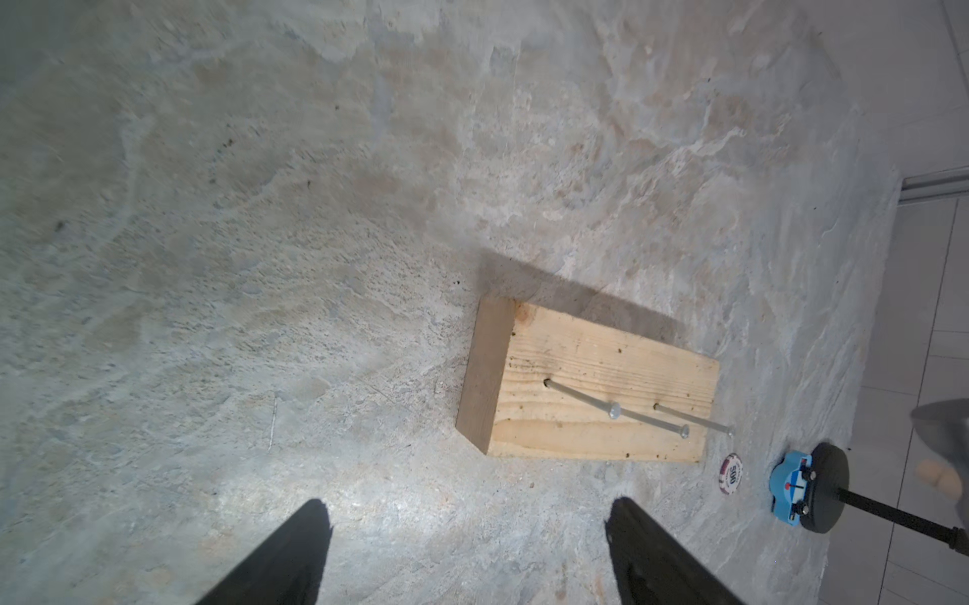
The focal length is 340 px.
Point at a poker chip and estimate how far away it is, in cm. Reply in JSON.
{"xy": [732, 469], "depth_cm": 35.0}
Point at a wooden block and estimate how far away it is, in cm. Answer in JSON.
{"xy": [533, 343], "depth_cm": 18.0}
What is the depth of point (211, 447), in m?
0.151
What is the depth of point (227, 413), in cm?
15.3
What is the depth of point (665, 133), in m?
0.270
